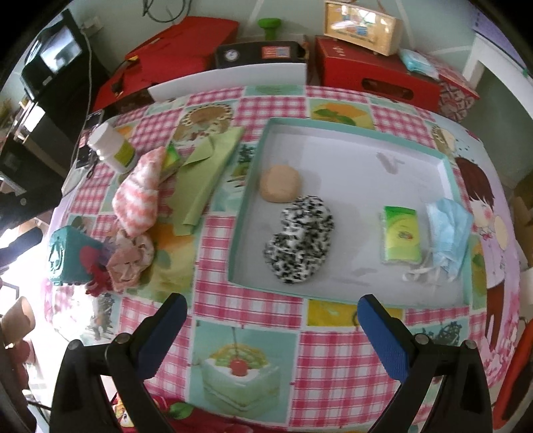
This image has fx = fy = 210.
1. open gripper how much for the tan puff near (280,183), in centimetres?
Somewhere near 5 cm.
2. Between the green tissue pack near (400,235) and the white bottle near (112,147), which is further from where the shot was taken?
Probably the white bottle.
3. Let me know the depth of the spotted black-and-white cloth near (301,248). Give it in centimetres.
Estimated at 19 cm.
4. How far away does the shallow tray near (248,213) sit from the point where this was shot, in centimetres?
I'd estimate 24 cm.
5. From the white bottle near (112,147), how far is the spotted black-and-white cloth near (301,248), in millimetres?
Somewhere around 335 mm.
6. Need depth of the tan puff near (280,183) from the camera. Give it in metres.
It's roughly 0.23 m from the lens.
